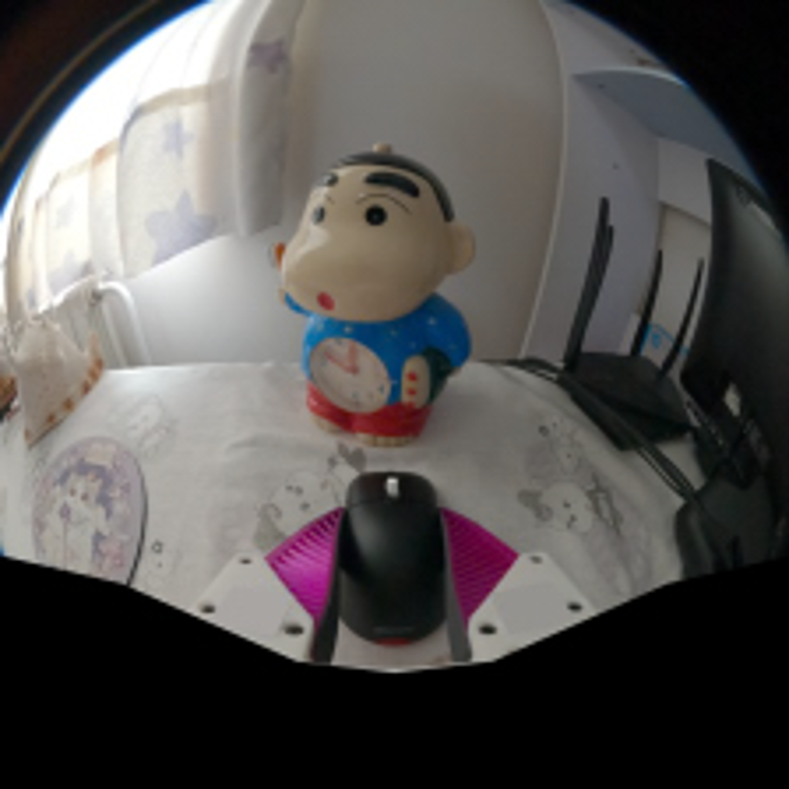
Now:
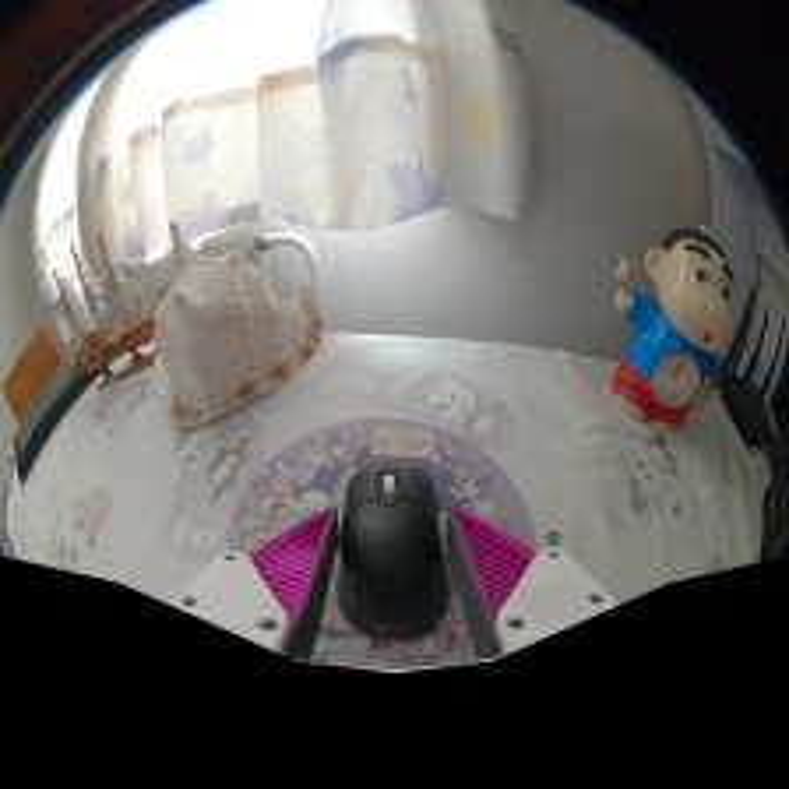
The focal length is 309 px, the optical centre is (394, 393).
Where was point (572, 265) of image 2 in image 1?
hidden
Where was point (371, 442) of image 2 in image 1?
[87, 453]
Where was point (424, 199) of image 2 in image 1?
[187, 235]
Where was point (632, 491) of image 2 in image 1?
[262, 520]
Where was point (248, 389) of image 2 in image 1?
[51, 417]
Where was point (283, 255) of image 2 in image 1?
[113, 301]
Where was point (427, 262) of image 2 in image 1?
[216, 290]
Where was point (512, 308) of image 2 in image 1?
[299, 323]
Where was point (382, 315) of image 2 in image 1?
[191, 345]
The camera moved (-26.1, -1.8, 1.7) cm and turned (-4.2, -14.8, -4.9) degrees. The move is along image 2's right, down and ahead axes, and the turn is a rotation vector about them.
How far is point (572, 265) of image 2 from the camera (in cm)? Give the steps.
In image 1: hidden, so can't triangulate
Depth by eye ~ 48.5 cm
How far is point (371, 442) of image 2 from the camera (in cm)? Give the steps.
In image 1: (87, 453)
Lens distortion: too large to triangulate
Depth by eye ~ 25.9 cm
